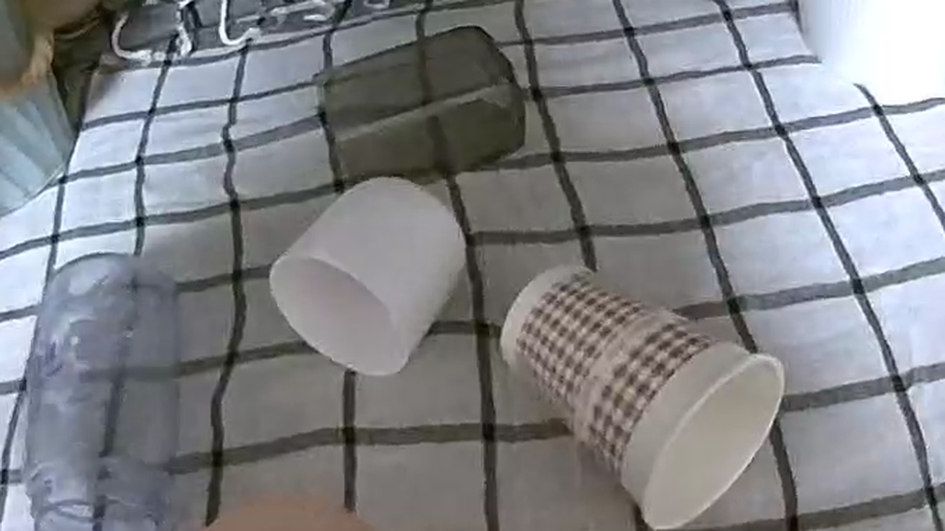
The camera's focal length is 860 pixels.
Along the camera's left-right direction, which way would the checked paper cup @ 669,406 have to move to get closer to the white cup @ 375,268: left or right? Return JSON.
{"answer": "left"}

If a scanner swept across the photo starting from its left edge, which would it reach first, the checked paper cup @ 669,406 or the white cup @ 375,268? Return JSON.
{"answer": "the white cup"}

